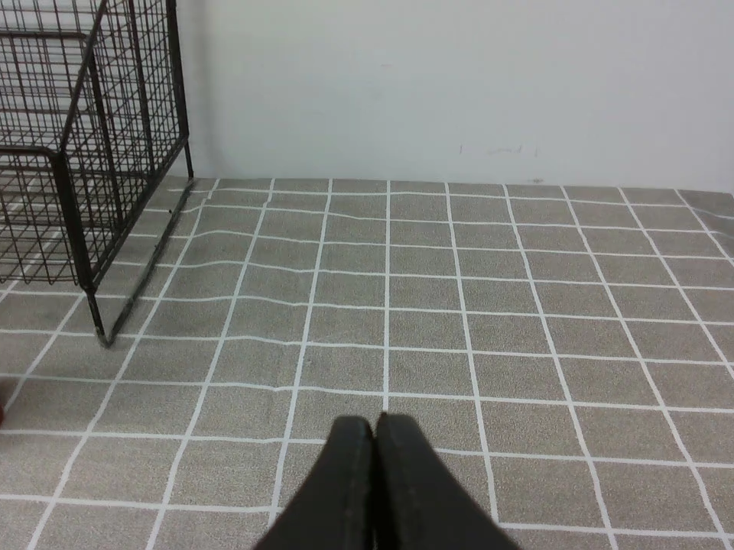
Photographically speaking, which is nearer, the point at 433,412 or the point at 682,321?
the point at 433,412

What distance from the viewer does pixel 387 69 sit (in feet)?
1.808

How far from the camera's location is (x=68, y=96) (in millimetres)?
566

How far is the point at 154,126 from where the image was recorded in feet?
1.786

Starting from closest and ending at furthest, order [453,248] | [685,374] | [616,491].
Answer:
[616,491], [685,374], [453,248]

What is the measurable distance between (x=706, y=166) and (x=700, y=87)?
0.071m

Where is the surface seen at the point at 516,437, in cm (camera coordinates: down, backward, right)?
(8.3, -35.6, 7.6)

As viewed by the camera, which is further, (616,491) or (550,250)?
(550,250)

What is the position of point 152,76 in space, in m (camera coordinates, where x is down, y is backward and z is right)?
(-0.152, -0.531, -0.164)

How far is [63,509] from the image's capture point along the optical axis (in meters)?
0.311

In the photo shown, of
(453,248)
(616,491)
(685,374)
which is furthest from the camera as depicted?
(453,248)

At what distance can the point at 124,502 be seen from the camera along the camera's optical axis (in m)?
0.315

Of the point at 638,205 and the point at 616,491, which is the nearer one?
the point at 616,491

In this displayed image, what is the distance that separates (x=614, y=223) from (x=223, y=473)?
36.7cm

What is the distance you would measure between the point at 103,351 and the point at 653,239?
15.62 inches

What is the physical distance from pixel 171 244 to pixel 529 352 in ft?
0.872

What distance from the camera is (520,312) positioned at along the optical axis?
0.446 meters

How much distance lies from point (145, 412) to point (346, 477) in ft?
0.979

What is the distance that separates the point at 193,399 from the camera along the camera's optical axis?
0.372 m

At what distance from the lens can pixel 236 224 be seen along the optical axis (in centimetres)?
53.5

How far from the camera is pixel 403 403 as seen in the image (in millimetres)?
373

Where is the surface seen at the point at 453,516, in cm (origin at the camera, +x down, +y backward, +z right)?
(2.9, -8.2, 1.0)

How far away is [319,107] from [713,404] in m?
0.361
